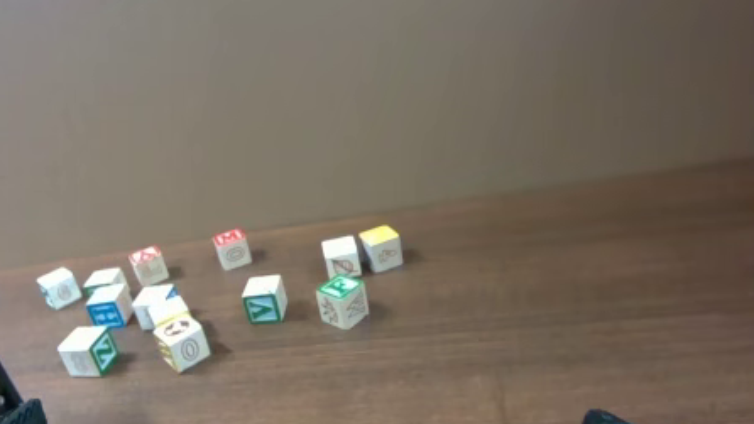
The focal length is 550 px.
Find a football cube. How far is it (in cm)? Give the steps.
Pixel: (340, 294)
Edge pixels: (338, 277), (347, 329)
Apparent size = sqrt((347 - 338)**2 + (329 - 277)**2) = 53 px
True size ~ 4.2 cm
Distance = focal length * true size / apparent size = 550 * 4.2 / 53 = 43.6 cm
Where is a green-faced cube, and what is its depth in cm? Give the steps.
Pixel: (88, 352)
Edge pixels: (63, 363), (112, 341)
Apparent size = sqrt((112 - 63)**2 + (363 - 341)**2) = 54 px
True size ~ 4.2 cm
Distance = focal length * true size / apparent size = 550 * 4.2 / 54 = 42.8 cm
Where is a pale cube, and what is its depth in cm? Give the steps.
Pixel: (183, 338)
Edge pixels: (172, 321), (193, 365)
Apparent size = sqrt((193 - 172)**2 + (365 - 321)**2) = 49 px
True size ~ 3.9 cm
Distance = focal length * true size / apparent size = 550 * 3.9 / 49 = 43.8 cm
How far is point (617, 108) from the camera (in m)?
0.556
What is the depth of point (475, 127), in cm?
57.7
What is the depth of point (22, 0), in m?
0.553
